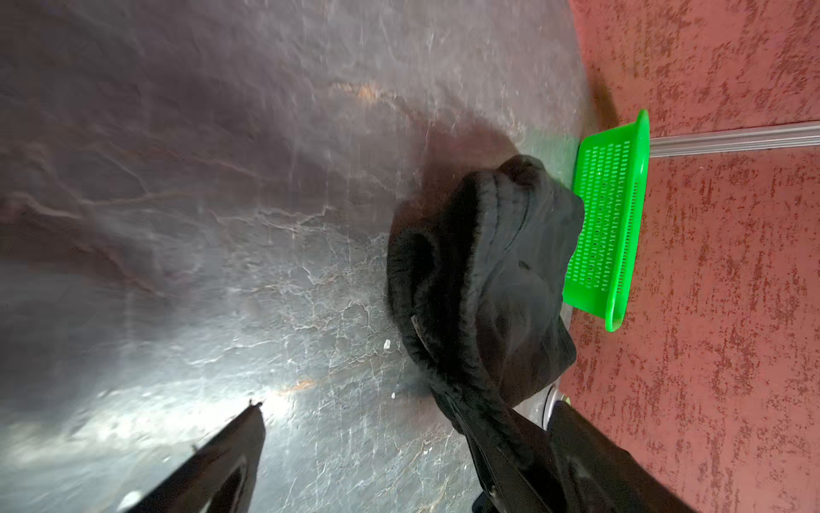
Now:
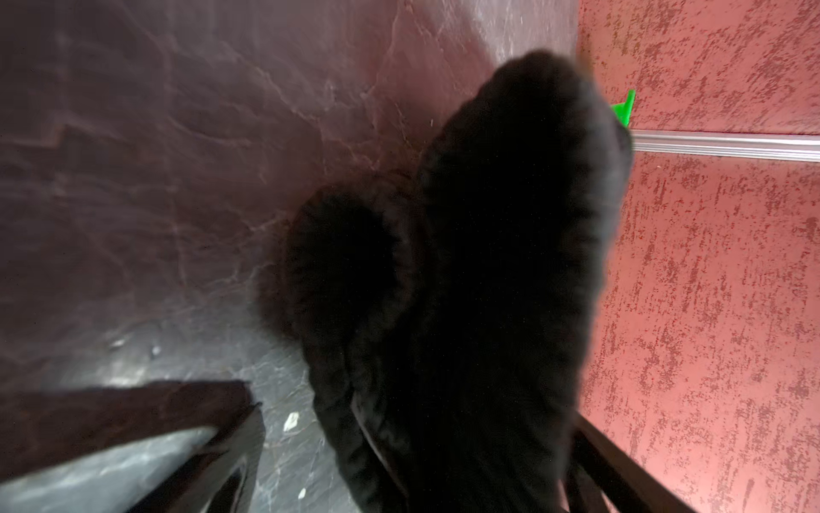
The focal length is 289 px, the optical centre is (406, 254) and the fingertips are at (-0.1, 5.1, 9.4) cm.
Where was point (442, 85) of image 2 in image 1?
[458, 154]
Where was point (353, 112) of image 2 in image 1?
[409, 182]
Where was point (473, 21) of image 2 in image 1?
[475, 111]
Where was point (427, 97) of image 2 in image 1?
[449, 163]
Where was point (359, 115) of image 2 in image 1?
[412, 183]
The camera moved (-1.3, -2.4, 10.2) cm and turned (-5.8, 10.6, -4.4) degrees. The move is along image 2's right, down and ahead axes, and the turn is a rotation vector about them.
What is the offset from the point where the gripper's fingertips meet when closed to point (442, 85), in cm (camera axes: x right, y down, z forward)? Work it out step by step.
In image 1: (458, 154)
Lens distortion: small
With the camera's turn undone = (458, 154) rotated by (5.8, -10.6, 4.4) degrees = (414, 125)
Disparity in y = 125 - 85 = 40 px
Pixels from centre = 125 - 254 = -129 px
Depth = (focal length * move down - pixels from centre * move ahead) / disparity = (289 * (-2.4) - (-129) * 10.2) / 40 = (-693.6 - (-1315.8)) / 40 = 622.2 / 40 = 15.6 cm
Right of the camera ~ 1.9 cm
Down from the camera ~ -8.5 cm
Offset = (right, down, depth) - fingertips = (1.9, -8.5, 15.6) - (-0.1, 5.1, 9.4) = (2.0, -13.6, 6.2) cm
Would the fingertips close on that exact spot? no
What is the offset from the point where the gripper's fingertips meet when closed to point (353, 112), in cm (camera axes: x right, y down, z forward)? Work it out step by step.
In image 1: (409, 182)
Lens distortion: small
With the camera's turn undone = (409, 182) rotated by (5.8, -10.6, 4.4) degrees = (361, 147)
Disparity in y = 147 - 112 = 35 px
Pixels from centre = 147 - 254 = -107 px
Depth = (focal length * move down - pixels from centre * move ahead) / disparity = (289 * (-2.4) - (-107) * 10.2) / 35 = (-693.6 - (-1091.4)) / 35 = 397.8 / 35 = 11.4 cm
Right of the camera ~ -2.1 cm
Down from the camera ~ -5.2 cm
Offset = (right, down, depth) - fingertips = (-2.1, -5.2, 11.4) - (-0.1, 5.1, 9.4) = (-2.0, -10.3, 2.0) cm
Would the fingertips close on that exact spot? no
